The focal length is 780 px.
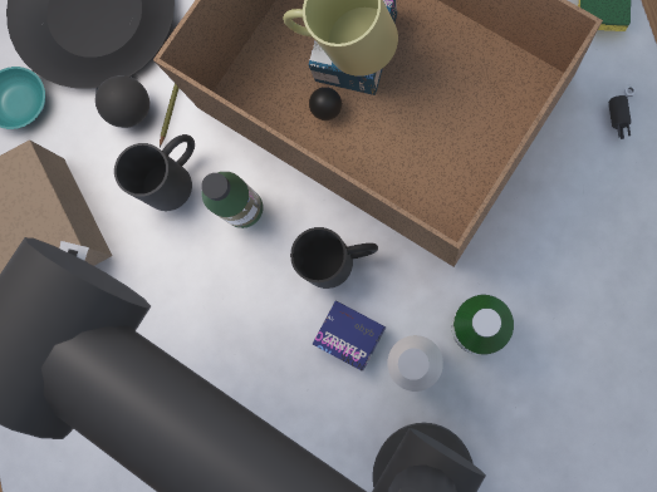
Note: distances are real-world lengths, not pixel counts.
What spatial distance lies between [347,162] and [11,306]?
0.575 m

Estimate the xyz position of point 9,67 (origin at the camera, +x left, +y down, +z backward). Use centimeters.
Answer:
(41.9, -23.7, -107.0)

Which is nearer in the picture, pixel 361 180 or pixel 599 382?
pixel 599 382

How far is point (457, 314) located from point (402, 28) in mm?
407

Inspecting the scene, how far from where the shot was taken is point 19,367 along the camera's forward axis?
0.498 m

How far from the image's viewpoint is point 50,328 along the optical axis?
1.640 ft

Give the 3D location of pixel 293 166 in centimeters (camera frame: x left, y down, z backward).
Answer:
(4.4, -10.3, -101.1)

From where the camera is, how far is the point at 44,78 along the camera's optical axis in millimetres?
1067

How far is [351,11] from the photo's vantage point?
96.6cm

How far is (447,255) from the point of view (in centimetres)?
90.9

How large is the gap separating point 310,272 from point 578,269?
1.115 ft

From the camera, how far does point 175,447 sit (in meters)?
0.467

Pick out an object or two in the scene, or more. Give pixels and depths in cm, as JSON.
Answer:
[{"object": "ball", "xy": [324, 103], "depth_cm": 98.4}, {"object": "bottle", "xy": [231, 198], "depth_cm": 91.3}, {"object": "mug", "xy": [325, 256], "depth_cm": 99.7}]

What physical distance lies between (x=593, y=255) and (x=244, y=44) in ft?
1.761

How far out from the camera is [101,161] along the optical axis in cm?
105.8

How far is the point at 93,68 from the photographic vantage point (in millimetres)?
1068
